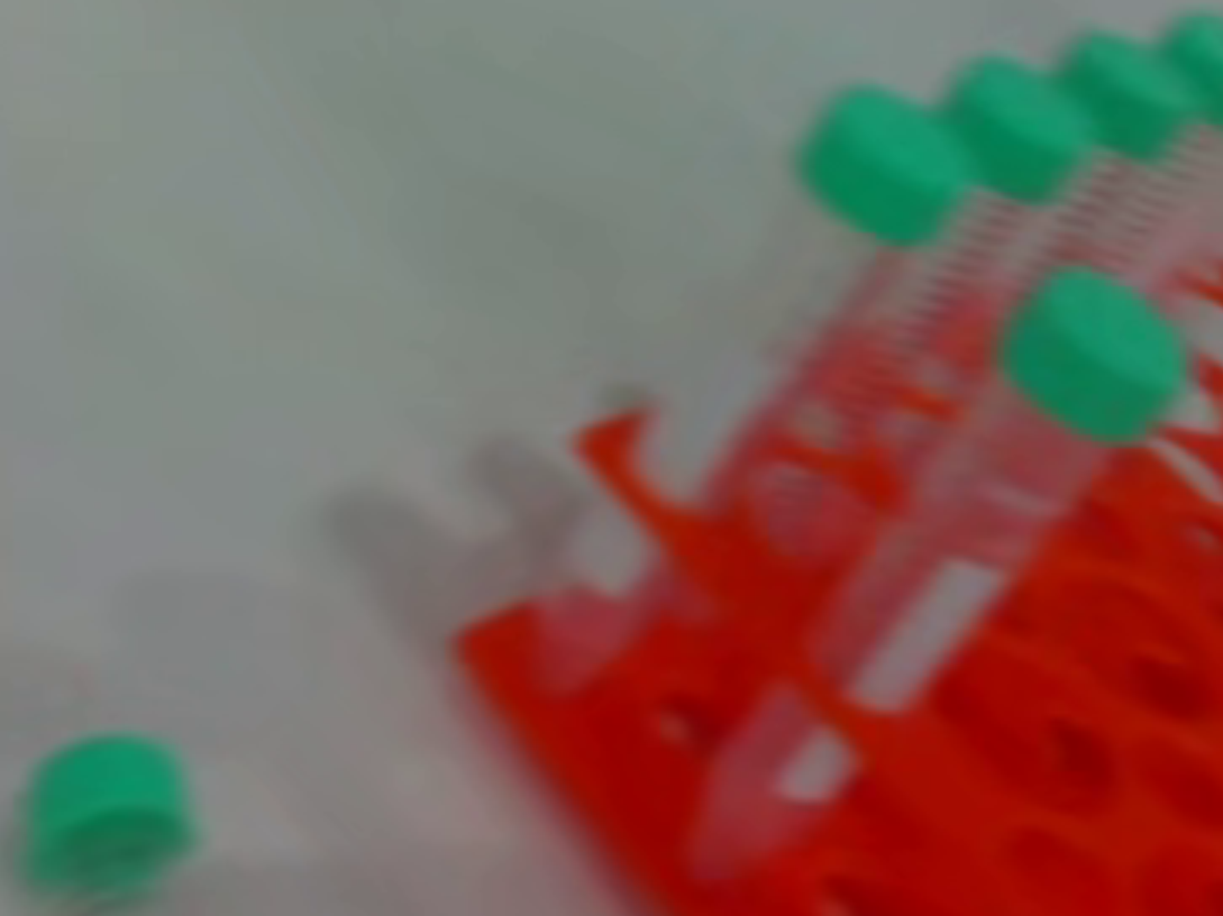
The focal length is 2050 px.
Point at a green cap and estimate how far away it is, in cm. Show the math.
Location: (1093, 355)
Edges: (1021, 306), (1169, 405)
Size in pixels = √((1169 − 1021)² + (405 − 306)²) = 178 px
Real size ≈ 2.0 cm
Depth = focal length × real size ÷ size in pixels = 2050 × 2.0 ÷ 178 = 23.0 cm
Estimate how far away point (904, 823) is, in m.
0.282
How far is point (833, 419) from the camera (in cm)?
31.2
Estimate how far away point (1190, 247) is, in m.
0.376
